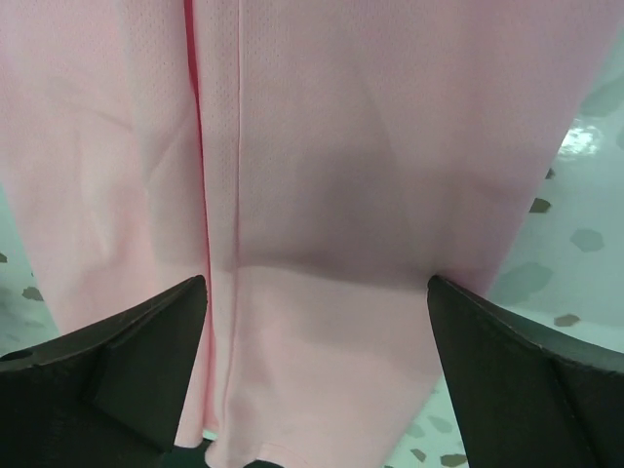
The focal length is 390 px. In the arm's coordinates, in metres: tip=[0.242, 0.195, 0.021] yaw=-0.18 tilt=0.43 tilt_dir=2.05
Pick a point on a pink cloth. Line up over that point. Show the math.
Pink cloth: at (363, 145)
Spot straight below the gripper: (321, 274)
Error right in the picture ≈ 0.013 m
Error up in the picture ≈ 0.055 m
Picture right, in the arm's axes = (cos(yaw), sin(yaw)) = (cos(-0.18), sin(-0.18)) = (0.984, -0.179)
Picture up, in the arm's axes = (-sin(yaw), cos(yaw)) = (0.179, 0.984)
Move = error right × picture right + error up × picture up = 0.013 × (0.984, -0.179) + 0.055 × (0.179, 0.984) = (0.023, 0.052) m
New position = tip + move = (0.242, 0.195) + (0.023, 0.052) = (0.265, 0.247) m
Distance to move = √(0.023² + 0.052²) = 0.057 m
Lined up already (within 0.02 m)? 0.057 ≥ 0.02, so no
